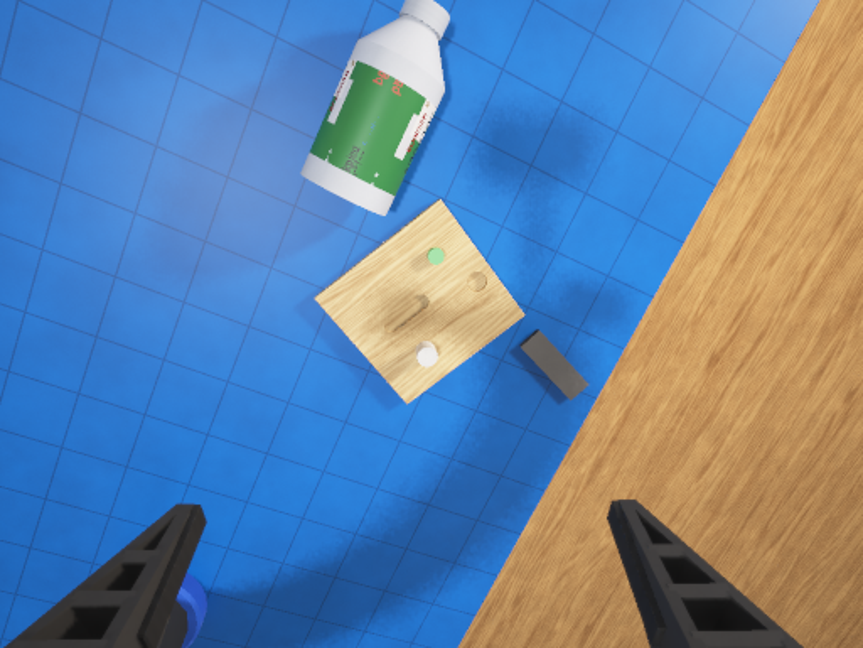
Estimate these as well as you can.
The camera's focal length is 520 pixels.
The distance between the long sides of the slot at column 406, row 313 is 12 millimeters.
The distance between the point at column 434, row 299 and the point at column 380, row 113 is 147 millimeters.
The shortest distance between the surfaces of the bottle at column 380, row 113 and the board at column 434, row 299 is 23 millimeters.
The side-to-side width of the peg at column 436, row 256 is 12 millimeters.
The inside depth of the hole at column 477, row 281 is 4 millimeters.
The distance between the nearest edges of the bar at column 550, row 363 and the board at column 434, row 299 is 20 millimeters.
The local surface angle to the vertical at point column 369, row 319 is 90°.
